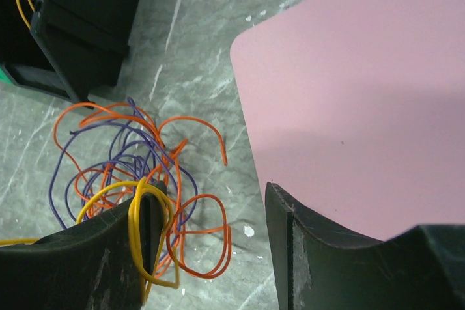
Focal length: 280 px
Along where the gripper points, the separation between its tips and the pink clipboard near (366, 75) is 5.3 cm.
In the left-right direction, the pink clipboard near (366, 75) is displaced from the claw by 8.3 cm right.
